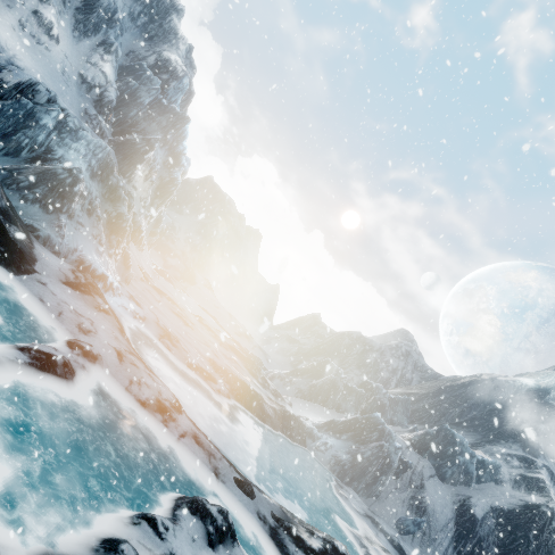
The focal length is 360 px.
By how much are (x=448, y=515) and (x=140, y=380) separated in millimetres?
30838

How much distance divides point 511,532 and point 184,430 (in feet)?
107

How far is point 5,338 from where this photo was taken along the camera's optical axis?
26.4 ft

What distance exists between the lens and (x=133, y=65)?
113 ft

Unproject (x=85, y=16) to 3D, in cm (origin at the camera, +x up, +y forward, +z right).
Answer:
(2131, 2860, -1565)

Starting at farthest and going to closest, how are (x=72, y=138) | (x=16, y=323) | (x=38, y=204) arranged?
1. (x=72, y=138)
2. (x=38, y=204)
3. (x=16, y=323)

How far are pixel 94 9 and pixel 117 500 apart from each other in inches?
1435

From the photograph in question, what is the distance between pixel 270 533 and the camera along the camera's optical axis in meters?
10.2

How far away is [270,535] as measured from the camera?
10.2m

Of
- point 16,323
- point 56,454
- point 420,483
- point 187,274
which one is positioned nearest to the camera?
point 56,454

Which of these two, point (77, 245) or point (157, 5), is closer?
point (77, 245)

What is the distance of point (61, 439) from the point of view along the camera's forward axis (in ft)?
22.8

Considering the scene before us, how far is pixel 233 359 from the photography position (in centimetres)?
3273

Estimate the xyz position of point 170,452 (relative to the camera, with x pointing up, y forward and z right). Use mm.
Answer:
(-4596, 9784, -2862)

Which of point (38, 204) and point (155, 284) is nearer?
point (38, 204)

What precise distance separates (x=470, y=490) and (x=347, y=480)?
42.9ft

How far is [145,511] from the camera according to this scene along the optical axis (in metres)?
7.21

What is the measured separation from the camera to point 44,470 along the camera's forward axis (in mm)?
6049

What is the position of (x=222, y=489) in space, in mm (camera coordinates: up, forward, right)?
(-5819, 10250, -1538)

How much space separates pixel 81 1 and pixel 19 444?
3593 cm

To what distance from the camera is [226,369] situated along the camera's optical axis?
80.1ft

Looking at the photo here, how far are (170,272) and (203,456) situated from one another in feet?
190

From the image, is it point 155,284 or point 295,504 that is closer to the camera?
point 295,504
